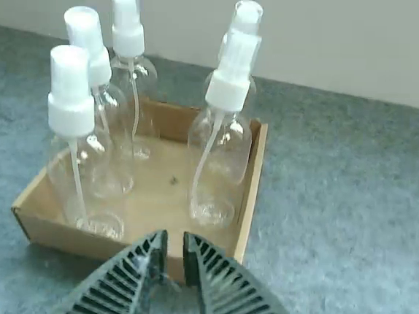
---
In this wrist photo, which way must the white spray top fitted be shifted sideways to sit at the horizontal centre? right
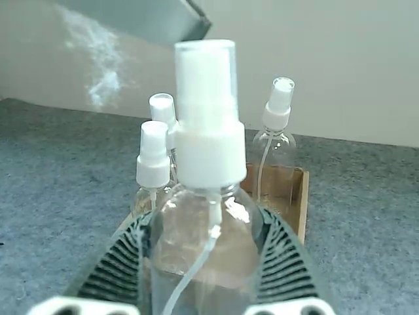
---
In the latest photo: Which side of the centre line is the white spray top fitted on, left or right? right
